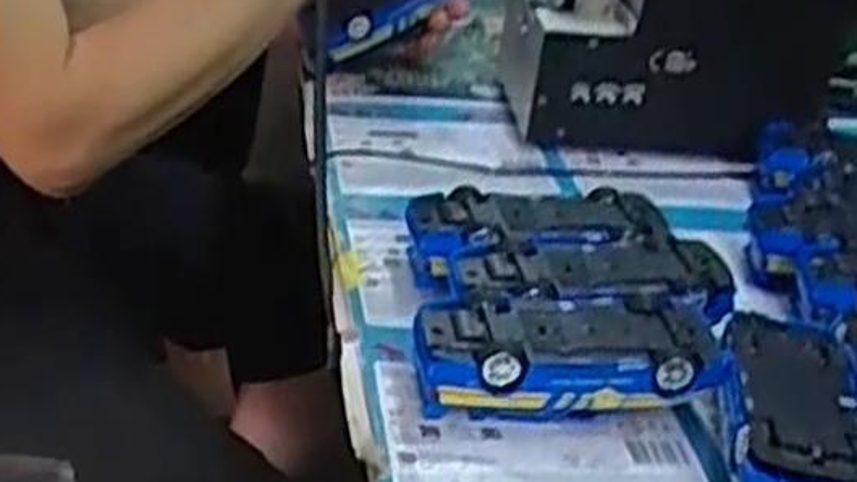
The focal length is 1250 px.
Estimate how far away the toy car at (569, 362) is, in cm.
56.3
